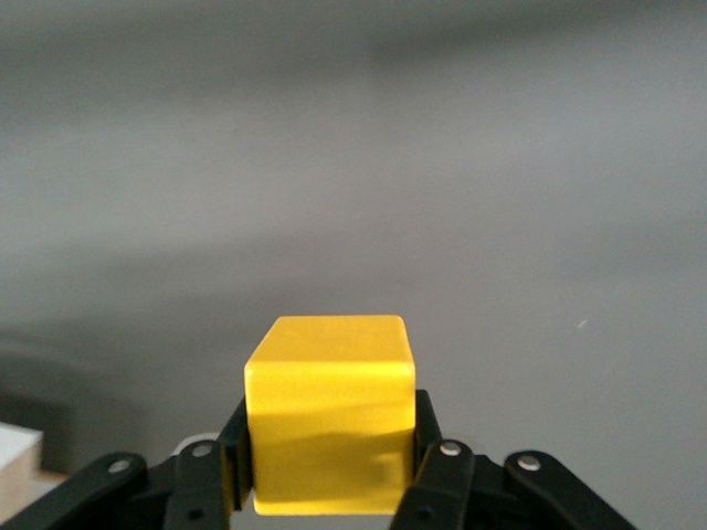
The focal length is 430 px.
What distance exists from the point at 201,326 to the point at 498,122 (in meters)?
0.407

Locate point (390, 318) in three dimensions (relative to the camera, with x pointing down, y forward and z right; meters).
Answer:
(0.020, 0.164, 0.013)

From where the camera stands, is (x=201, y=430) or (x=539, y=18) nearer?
(x=539, y=18)

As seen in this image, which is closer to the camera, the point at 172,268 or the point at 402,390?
the point at 402,390

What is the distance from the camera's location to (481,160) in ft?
1.450

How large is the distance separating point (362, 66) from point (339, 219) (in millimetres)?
155

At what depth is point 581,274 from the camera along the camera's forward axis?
0.473 m

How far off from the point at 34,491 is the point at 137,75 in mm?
485

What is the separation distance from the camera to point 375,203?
0.461m

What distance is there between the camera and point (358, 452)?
122 millimetres

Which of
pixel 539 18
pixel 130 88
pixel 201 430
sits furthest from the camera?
pixel 201 430

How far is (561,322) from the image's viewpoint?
1.613 ft

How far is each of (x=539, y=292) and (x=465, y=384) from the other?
143 millimetres

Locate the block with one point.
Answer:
[328,425]

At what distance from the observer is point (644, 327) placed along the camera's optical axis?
48.7cm

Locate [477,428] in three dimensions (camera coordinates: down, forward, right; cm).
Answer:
(20.7, 54.2, 15.4)

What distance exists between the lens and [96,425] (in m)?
0.574

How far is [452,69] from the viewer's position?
41.7 centimetres
